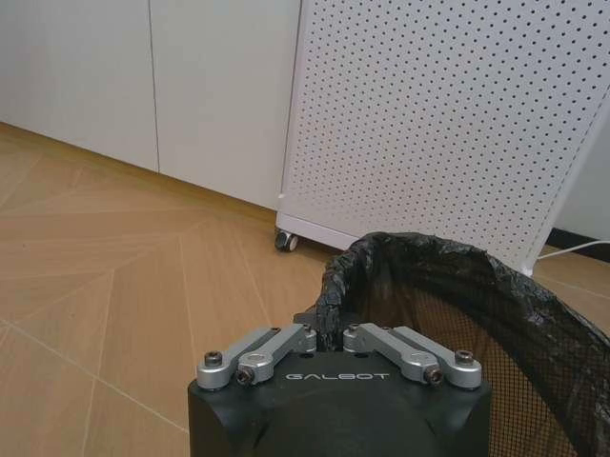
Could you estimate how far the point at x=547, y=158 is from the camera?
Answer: Approx. 24.8 inches
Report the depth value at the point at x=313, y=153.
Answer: Approx. 31.7 inches
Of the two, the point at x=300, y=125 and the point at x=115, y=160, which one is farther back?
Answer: The point at x=115, y=160
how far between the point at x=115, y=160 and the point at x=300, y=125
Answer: Approx. 30.7 inches
